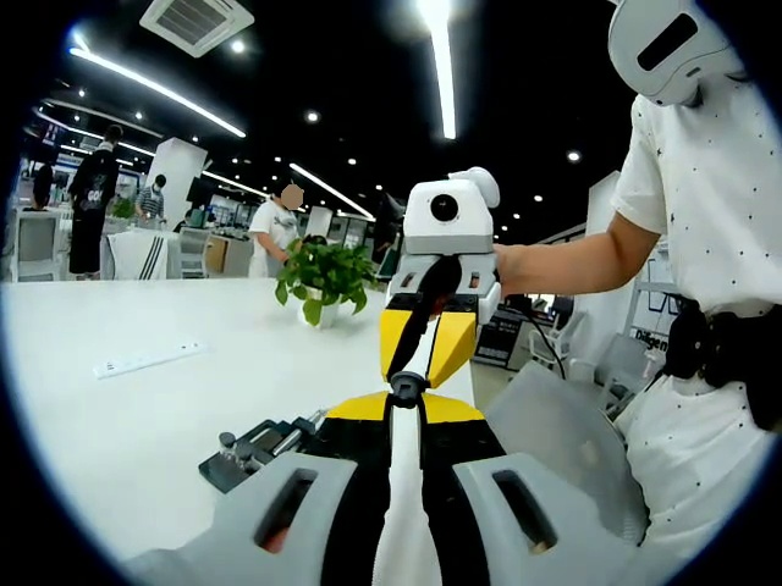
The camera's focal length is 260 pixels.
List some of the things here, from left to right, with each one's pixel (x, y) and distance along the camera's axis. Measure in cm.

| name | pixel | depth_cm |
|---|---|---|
| office chair | [193, 243] | 233.3 |
| green potted plant | [323, 276] | 79.1 |
| office chair | [559, 337] | 221.1 |

